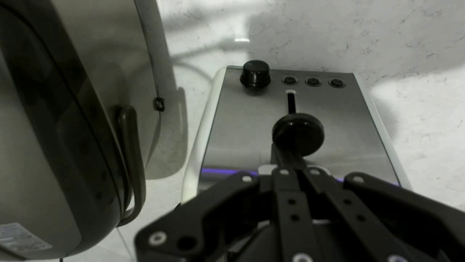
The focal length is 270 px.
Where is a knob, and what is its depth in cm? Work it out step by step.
Location: (255, 74)
Edge pixels: (242, 72), (270, 75)
Size in pixels = sqrt((270 - 242)^2 + (75 - 72)^2) = 28 px
True size: about 2.7 cm
Depth = focal length * true size / size in pixels = 270 * 2.7 / 28 = 26.0 cm
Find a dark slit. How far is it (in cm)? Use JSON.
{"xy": [291, 103], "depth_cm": 23.4}
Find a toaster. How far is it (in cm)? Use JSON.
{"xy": [250, 120], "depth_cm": 21.7}
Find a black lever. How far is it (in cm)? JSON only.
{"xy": [299, 127], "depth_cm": 16.1}
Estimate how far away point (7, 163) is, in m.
0.148
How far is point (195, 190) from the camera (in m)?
0.175
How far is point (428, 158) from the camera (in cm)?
37.2
